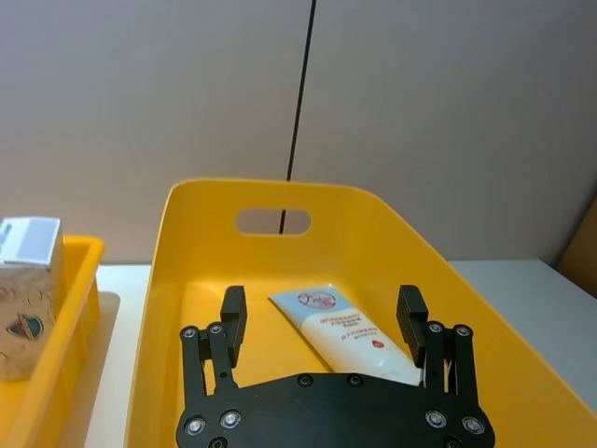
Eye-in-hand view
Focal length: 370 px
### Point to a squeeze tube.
(x=347, y=334)

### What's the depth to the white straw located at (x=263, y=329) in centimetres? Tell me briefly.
I don't see a white straw.

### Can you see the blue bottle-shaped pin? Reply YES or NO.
NO

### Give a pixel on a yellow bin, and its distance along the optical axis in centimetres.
(x=187, y=243), 35.6 centimeters

